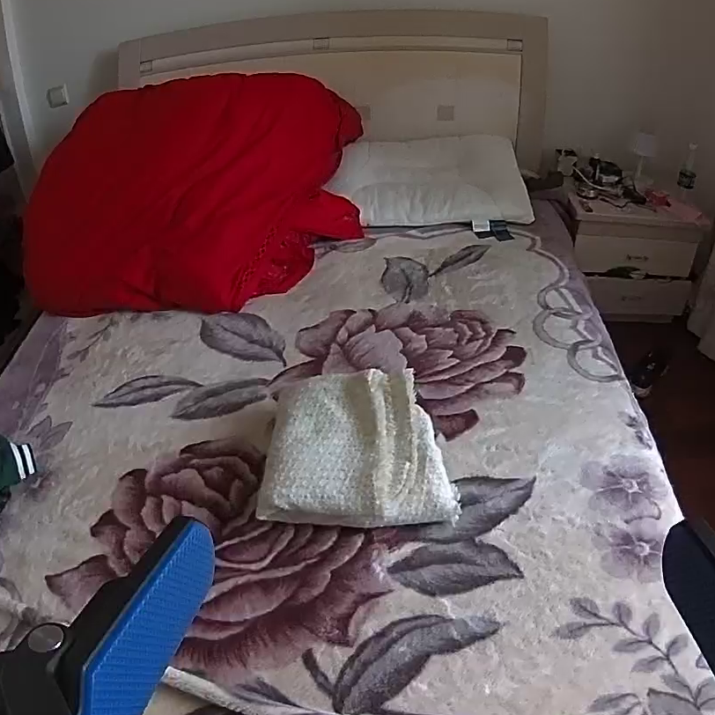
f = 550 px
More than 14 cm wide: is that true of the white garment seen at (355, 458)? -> Yes
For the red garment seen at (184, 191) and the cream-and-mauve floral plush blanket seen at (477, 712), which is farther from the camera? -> The red garment
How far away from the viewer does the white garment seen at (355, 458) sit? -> About 71 cm
